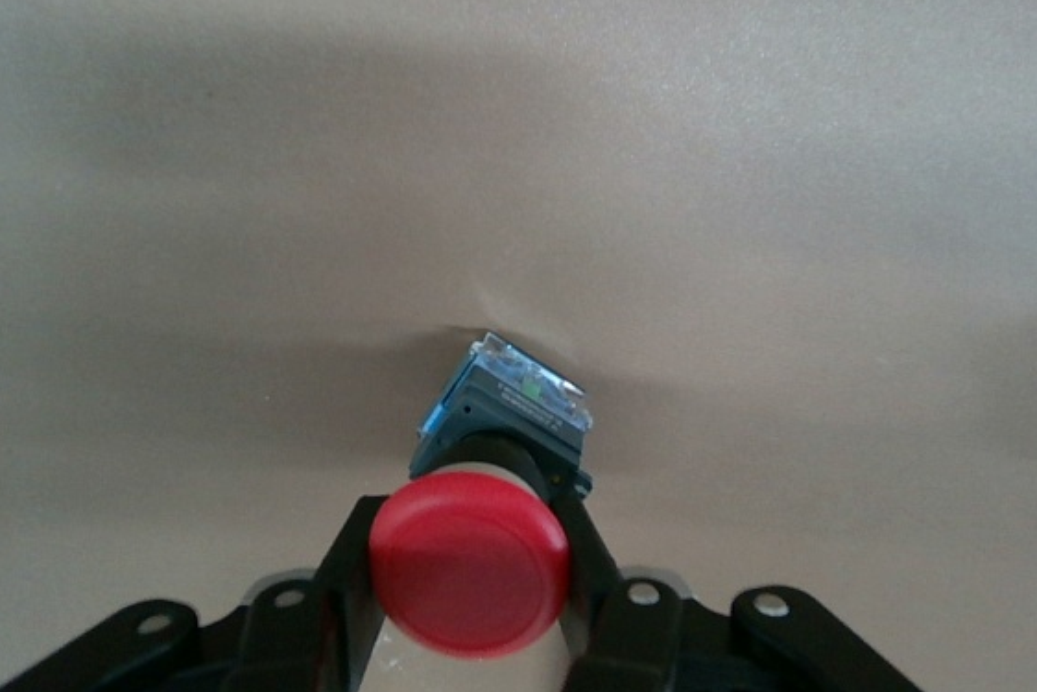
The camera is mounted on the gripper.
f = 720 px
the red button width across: 3.7 cm.
